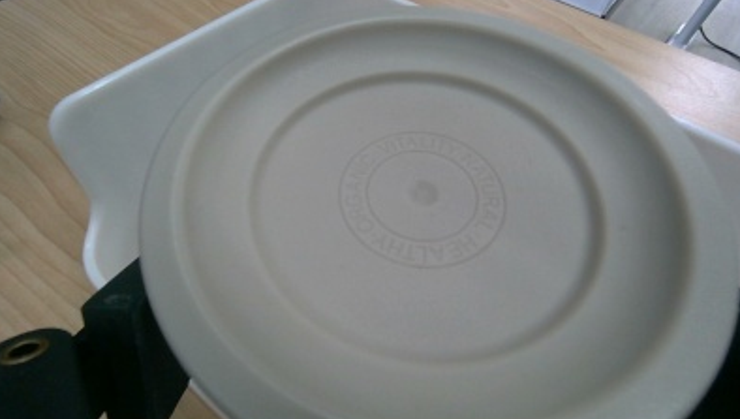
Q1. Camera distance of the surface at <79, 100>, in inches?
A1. 4.6 in

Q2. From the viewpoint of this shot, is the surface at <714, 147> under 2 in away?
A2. no

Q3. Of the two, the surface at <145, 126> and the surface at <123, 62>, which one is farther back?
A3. the surface at <123, 62>

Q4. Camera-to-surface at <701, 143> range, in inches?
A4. 5.1 in

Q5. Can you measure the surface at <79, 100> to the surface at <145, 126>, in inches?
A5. 1.0 in

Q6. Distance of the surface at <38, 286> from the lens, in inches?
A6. 7.0 in

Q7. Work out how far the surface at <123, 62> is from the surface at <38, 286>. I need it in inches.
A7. 6.5 in

